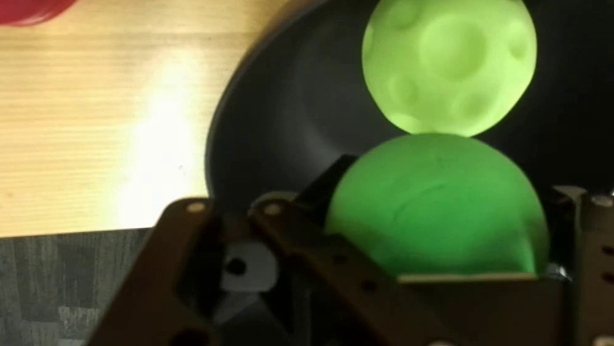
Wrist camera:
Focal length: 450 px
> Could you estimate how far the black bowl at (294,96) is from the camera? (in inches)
Roughly 8.7 in
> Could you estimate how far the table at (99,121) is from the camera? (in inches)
Roughly 9.3 in
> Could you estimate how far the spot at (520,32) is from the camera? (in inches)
Roughly 6.7 in
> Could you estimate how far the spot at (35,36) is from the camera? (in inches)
Roughly 8.4 in
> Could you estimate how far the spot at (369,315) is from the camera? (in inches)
Roughly 3.0 in
